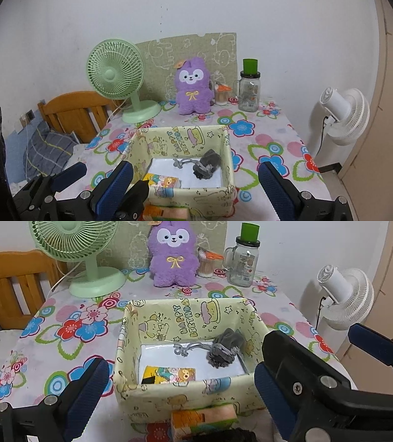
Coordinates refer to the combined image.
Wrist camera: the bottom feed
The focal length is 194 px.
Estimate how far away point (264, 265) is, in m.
0.69
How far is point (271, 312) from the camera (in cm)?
45.6
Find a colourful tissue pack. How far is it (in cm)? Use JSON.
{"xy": [169, 375], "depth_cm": 25.3}
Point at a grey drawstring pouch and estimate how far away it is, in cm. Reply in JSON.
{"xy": [224, 349], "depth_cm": 28.0}
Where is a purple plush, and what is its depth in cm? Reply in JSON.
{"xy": [174, 255], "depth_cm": 50.8}
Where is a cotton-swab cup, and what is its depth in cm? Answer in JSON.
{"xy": [206, 264], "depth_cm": 57.8}
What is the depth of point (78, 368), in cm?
28.7
